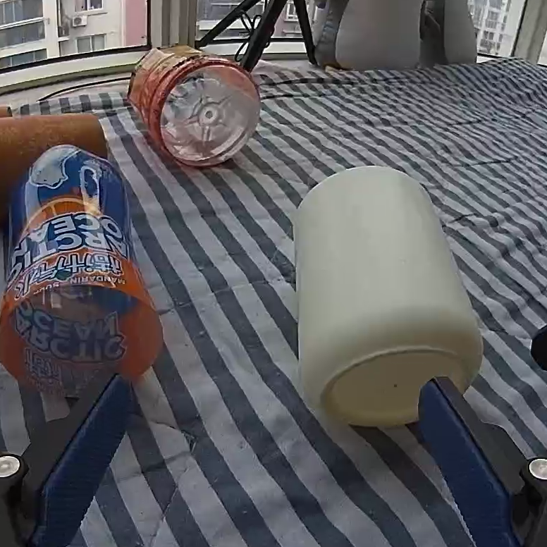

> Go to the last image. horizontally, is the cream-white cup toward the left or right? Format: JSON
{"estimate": "right"}
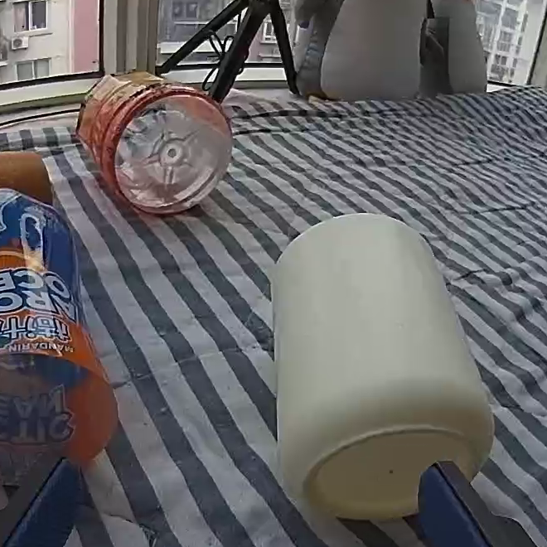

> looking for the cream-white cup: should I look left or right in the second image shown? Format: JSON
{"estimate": "right"}
